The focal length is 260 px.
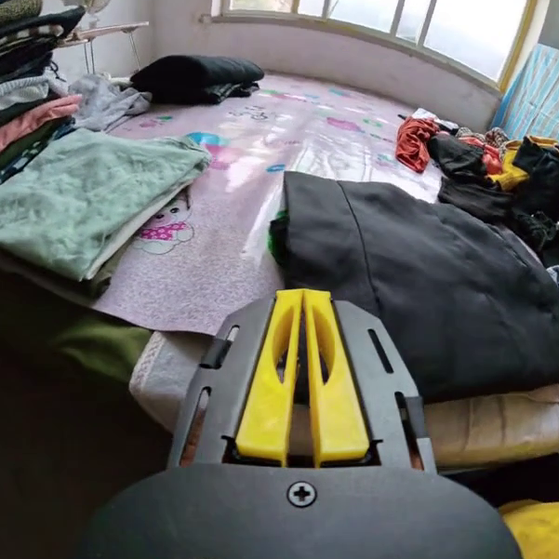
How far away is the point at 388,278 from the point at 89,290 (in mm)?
423

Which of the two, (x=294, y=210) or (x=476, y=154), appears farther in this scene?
(x=476, y=154)

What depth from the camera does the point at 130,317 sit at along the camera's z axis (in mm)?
324

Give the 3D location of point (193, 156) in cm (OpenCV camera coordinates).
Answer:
(-18.8, -27.0, 52.7)

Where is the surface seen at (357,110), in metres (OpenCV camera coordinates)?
(0.458, -1.032, 1.363)

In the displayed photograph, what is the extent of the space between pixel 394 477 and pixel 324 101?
1741mm

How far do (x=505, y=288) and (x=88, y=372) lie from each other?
0.735 metres

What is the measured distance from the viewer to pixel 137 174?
43.4 centimetres

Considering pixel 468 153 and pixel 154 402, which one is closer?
pixel 154 402

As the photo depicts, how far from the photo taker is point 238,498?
4.3 cm

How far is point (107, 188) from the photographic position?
0.382 meters

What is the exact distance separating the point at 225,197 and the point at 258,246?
195 millimetres

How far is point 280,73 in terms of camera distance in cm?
216.8

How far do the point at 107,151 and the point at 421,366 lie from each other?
655 mm

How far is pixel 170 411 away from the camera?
0.889 ft

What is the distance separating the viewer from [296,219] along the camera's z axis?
0.388 metres

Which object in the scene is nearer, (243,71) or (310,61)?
(243,71)

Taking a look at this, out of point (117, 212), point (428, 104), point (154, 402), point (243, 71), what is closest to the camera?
point (154, 402)

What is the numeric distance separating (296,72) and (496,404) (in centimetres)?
293.1

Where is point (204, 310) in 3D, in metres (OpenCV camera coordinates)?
(-0.094, 0.037, 0.317)

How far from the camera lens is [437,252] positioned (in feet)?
1.434

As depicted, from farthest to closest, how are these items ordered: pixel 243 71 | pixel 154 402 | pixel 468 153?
pixel 243 71 > pixel 468 153 > pixel 154 402

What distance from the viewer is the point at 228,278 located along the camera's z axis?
0.353m
